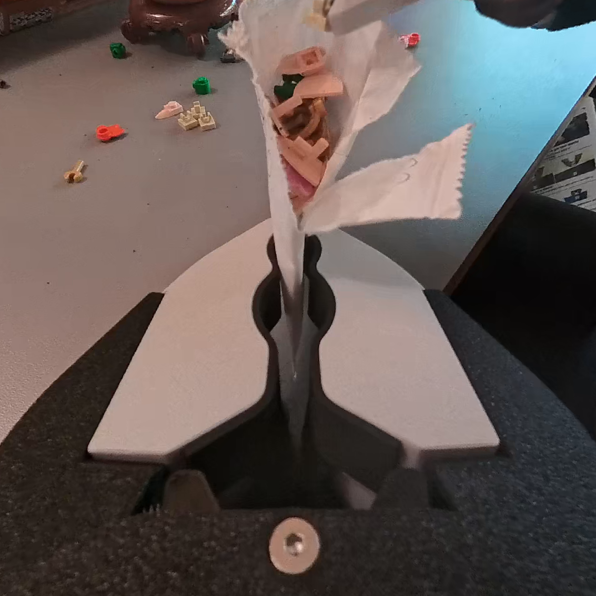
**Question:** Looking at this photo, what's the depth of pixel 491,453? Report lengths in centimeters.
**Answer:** About 6.7 centimeters.

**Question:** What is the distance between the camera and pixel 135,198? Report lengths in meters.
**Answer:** About 0.196 meters.

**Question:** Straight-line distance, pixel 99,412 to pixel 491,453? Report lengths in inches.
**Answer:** About 2.4 inches.

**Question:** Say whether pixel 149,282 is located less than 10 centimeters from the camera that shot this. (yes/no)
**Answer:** No.

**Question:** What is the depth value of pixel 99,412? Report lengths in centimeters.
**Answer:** About 7.2 centimeters.

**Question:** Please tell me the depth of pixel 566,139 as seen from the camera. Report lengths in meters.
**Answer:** About 0.706 meters.

